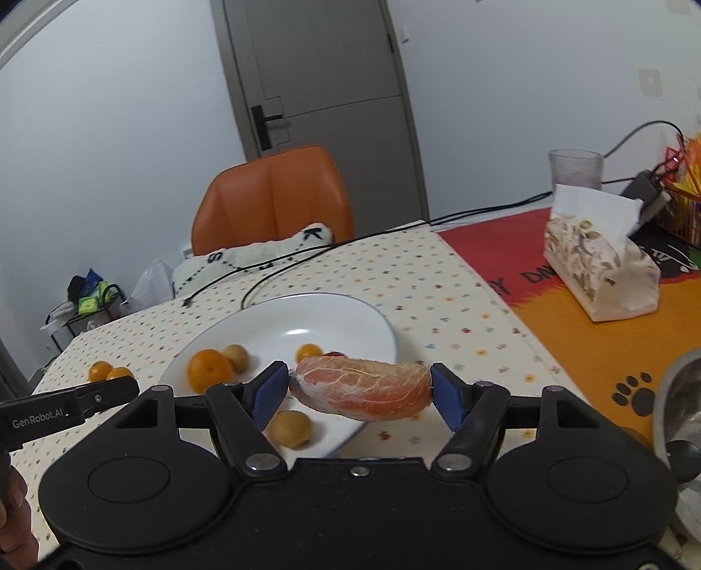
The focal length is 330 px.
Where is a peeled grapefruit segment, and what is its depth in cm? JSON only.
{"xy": [362, 388], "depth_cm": 11.9}
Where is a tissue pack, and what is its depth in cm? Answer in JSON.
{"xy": [600, 263], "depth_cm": 22.6}
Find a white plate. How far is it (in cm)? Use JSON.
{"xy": [351, 316], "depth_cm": 28.3}
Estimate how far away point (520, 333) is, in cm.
25.1
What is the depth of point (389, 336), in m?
0.236
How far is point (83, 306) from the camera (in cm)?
133.4
